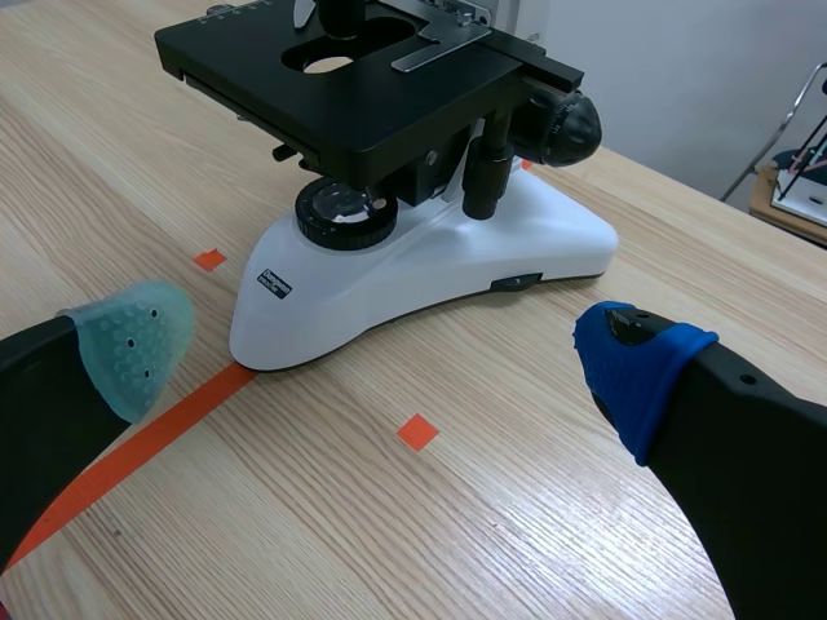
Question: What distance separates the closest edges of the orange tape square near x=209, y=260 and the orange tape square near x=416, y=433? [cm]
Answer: 19.7 cm

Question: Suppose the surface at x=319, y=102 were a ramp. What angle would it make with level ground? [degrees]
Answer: 1°

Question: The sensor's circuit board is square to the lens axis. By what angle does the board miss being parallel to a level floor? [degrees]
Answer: 39°

